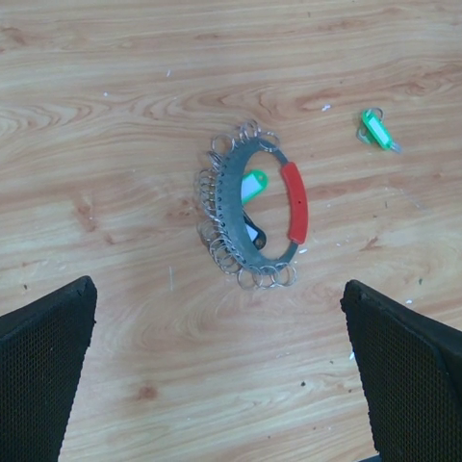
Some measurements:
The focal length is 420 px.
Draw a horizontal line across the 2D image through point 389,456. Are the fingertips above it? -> yes
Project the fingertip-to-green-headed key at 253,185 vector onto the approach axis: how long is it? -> 21.6 centimeters
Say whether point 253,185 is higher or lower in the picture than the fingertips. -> higher
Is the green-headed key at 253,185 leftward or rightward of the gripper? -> right
